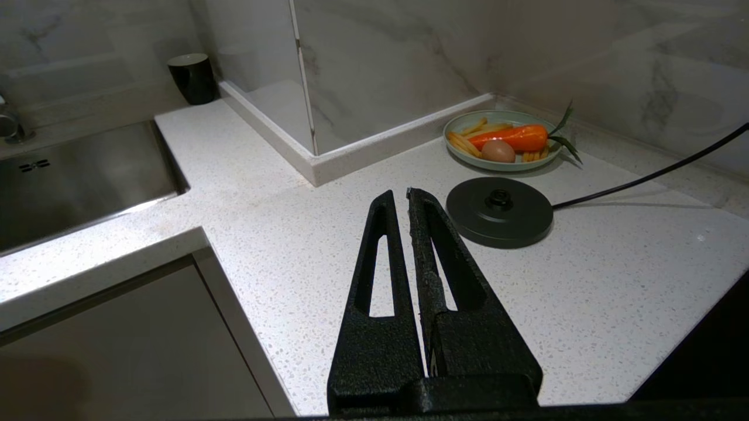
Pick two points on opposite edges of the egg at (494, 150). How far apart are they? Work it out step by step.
Real span ≈ 4.8 cm
Edges: (482, 149), (514, 152)
Span in pixels = sqrt((514 - 482)^2 + (152 - 149)^2) = 32 px
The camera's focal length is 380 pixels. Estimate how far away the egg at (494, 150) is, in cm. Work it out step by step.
Depth = focal length * real span / span in pixels = 380 * 4.8 / 32 = 57.0 cm
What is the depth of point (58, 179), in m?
0.799
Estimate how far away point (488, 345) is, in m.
0.074
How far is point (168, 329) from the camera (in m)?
0.589
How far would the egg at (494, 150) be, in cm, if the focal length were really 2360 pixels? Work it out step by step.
Depth = focal length * real span / span in pixels = 2360 * 4.8 / 32 = 354.0 cm
